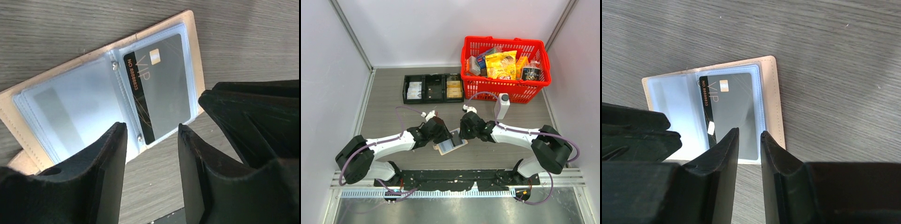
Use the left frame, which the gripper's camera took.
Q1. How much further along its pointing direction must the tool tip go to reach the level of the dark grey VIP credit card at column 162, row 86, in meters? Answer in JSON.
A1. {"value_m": 0.053}

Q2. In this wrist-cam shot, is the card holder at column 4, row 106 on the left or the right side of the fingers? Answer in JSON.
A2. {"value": "left"}

